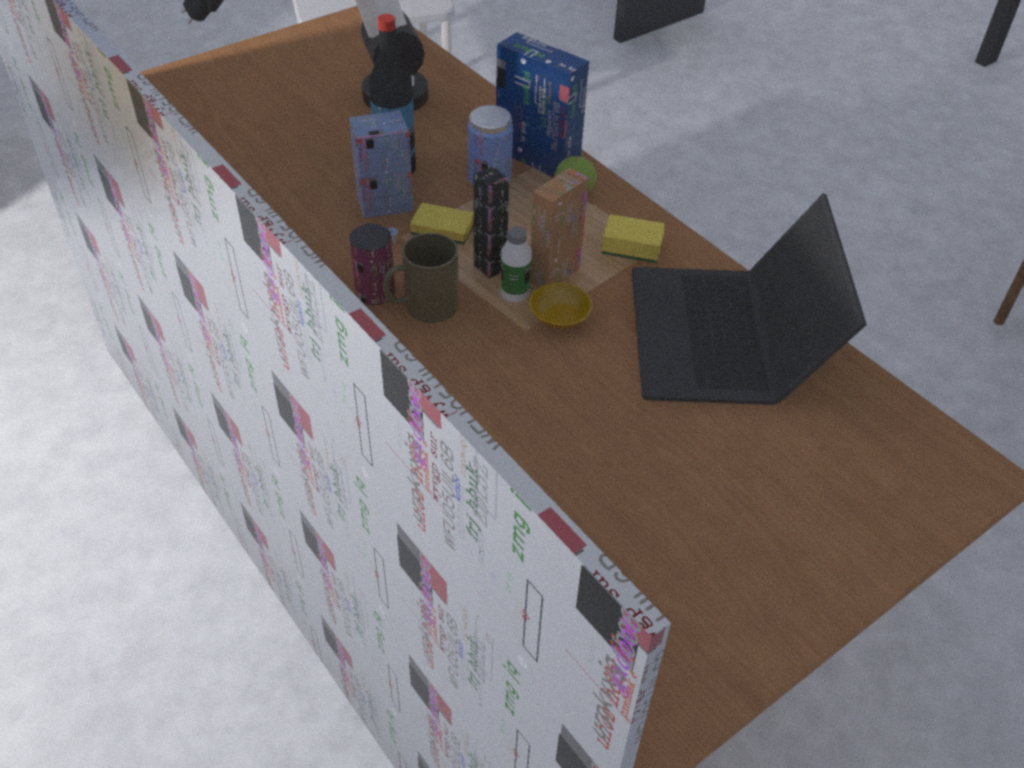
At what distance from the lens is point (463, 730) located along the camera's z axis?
1359mm

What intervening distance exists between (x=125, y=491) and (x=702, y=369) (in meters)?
1.358

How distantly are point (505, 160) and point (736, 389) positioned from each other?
627 mm

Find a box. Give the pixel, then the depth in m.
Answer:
(558, 227), 1.643 m

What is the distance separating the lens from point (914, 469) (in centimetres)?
148.2

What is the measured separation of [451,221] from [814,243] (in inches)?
24.18

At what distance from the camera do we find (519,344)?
5.376 ft

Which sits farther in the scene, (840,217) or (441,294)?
(840,217)

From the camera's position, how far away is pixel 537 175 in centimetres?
195.6

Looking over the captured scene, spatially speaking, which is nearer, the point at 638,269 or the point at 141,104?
the point at 141,104

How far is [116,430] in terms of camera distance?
94.36 inches

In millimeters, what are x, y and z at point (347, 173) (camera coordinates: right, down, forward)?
(-310, -396, 1945)

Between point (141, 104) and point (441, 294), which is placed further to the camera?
point (441, 294)

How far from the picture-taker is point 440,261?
5.514ft

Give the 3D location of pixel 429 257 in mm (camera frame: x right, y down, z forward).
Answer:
(-134, -205, 1677)

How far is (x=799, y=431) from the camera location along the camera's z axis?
1527mm

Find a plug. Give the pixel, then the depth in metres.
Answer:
(195, 10), 1.857 metres

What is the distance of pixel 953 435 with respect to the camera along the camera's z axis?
1.529 meters

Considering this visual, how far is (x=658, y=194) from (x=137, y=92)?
2.008 meters
